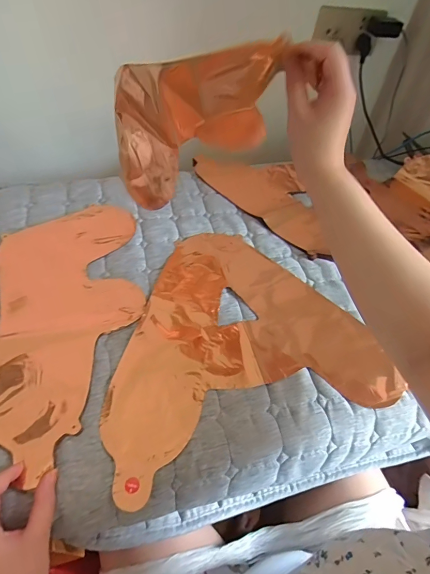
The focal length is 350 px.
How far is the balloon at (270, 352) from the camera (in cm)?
52.5
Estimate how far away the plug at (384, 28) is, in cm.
80.7
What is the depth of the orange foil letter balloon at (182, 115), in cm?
51.1
